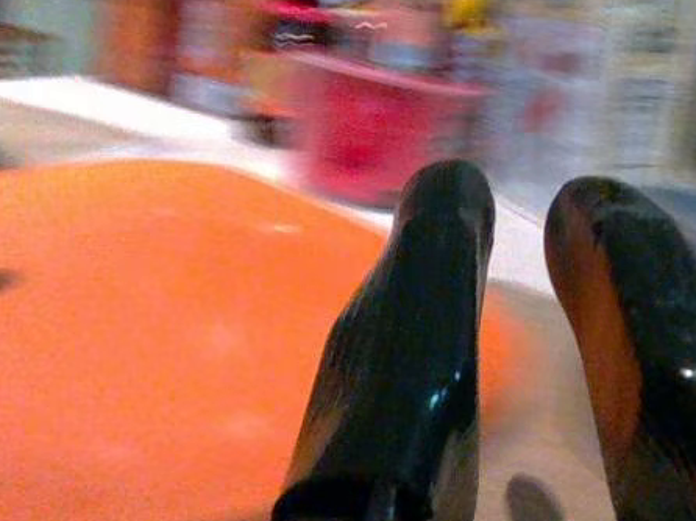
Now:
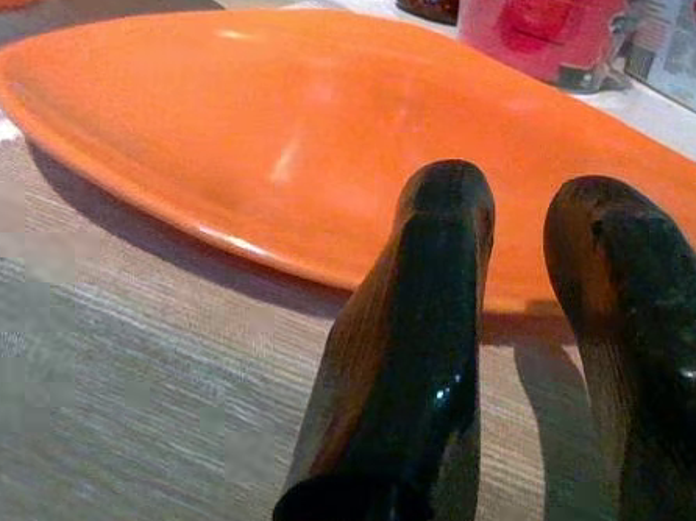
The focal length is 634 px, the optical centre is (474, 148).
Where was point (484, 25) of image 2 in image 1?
[314, 156]
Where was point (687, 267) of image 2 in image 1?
on the gripper
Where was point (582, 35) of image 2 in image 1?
[403, 158]
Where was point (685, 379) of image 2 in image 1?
on the gripper
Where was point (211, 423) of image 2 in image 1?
out of view
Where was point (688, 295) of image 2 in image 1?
on the gripper
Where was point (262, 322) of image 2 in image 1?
out of view
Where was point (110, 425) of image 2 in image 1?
out of view
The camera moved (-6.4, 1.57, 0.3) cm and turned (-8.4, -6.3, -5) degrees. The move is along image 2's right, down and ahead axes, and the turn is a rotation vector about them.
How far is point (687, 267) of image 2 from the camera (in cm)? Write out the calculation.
Same point in image 1: it moves with the camera, so can't triangulate
Estimated depth ≈ 7.2 cm
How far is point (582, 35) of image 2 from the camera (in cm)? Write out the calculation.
Same point in image 1: (403, 158)
Lens distortion: small
With the camera's turn undone = (403, 158) rotated by (8.4, 6.3, 5) degrees = (476, 62)
Parallax in x = 476 − 582 = -106 px
Pixels from centre = 476 − 474 = 2 px
Depth = (focal length × move right − pixels from centre × move ahead) ÷ parallax = (634 × (-6.4) − 2 × 0.3) ÷ (-106) = (-4057.6 − 0.6) ÷ (-106) = -4058.2 ÷ (-106) = 38.3 cm
